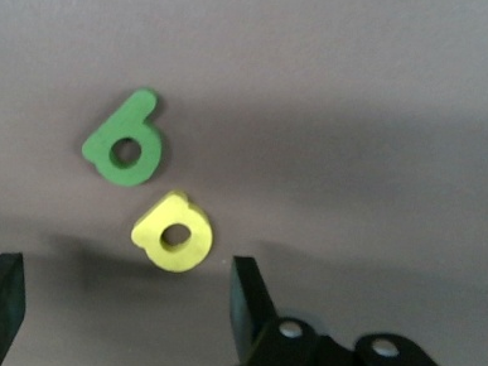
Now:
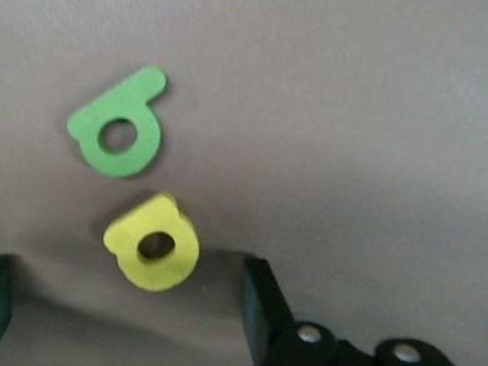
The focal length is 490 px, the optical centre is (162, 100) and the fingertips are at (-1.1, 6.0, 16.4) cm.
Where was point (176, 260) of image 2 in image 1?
[195, 244]
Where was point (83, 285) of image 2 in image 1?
[123, 276]
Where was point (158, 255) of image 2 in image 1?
[179, 242]
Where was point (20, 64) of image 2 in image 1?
[33, 106]
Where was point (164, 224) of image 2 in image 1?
[178, 216]
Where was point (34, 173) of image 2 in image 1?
[64, 193]
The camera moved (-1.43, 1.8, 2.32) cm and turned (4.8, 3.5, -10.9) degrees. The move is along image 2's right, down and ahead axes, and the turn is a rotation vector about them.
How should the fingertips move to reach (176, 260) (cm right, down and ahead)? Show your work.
Same point in image 1: (195, 244)
Lens distortion: small
Corrected for the turn = (195, 244) rotated by (-4.8, -3.5, 10.9) degrees = (133, 290)
Disparity in x = 133 - 176 = -43 px
Pixels from centre = 133 - 162 = -29 px
Depth = (focal length · move right - pixels from centre · move ahead) / disparity = (490 · (-1.43) - (-29) · 2.32) / (-43) = (-700.7 - (-67.28)) / (-43) = -633.42 / (-43) = 14.7 cm
Right of the camera = (x - centre x) · depth / focal length = (176 - 162) · 14.7 / 490 = 0.4 cm
Down from the camera = (y - centre y) · depth / focal length = (260 - 100) · 14.7 / 490 = 4.8 cm
Offset = (right, down, depth) - fingertips = (0.4, 4.8, 14.7) - (-1.1, 6.0, 16.4) = (1.5, -1.2, -1.7) cm
If I closed now, would that point be between the fingertips? maybe
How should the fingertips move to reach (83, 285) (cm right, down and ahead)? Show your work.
Same point in image 1: (123, 276)
Lens distortion: small
Corrected for the turn = (123, 276) rotated by (-4.8, -3.5, 10.9) degrees = (53, 311)
Disparity in x = 53 - 83 = -30 px
Pixels from centre = 53 - 162 = -109 px
Depth = (focal length · move right - pixels from centre · move ahead) / disparity = (490 · (-1.43) - (-109) · 2.32) / (-30) = (-700.7 - (-252.88)) / (-30) = -447.82 / (-30) = 14.9 cm
Right of the camera = (x - centre x) · depth / focal length = (83 - 162) · 14.9 / 490 = -2.4 cm
Down from the camera = (y - centre y) · depth / focal length = (285 - 100) · 14.9 / 490 = 5.6 cm
Offset = (right, down, depth) - fingertips = (-2.4, 5.6, 14.9) - (-1.1, 6.0, 16.4) = (-1.3, -0.4, -1.5) cm
If I closed now, would that point be between the fingertips? yes
